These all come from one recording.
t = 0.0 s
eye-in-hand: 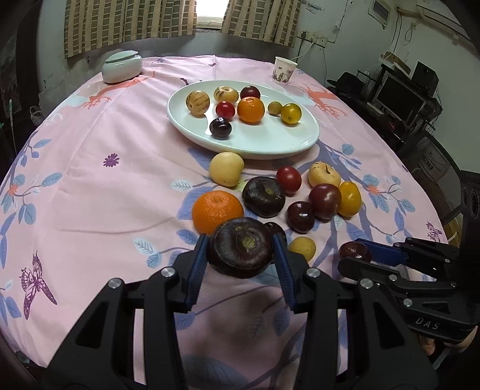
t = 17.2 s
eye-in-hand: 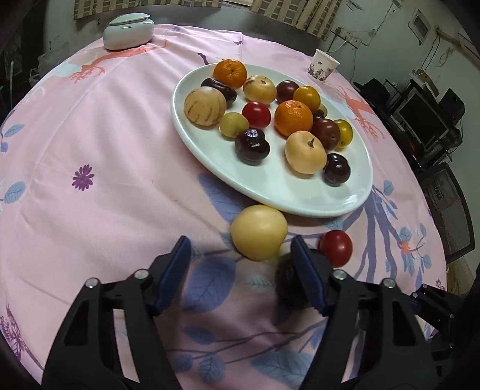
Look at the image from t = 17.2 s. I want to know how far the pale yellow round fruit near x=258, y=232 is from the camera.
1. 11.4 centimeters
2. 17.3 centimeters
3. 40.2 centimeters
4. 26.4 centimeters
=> 1
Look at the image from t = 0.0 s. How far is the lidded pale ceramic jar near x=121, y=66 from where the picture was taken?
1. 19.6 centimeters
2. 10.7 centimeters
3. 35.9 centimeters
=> 3
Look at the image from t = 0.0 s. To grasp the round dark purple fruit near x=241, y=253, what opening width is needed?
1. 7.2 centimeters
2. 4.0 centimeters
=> 2
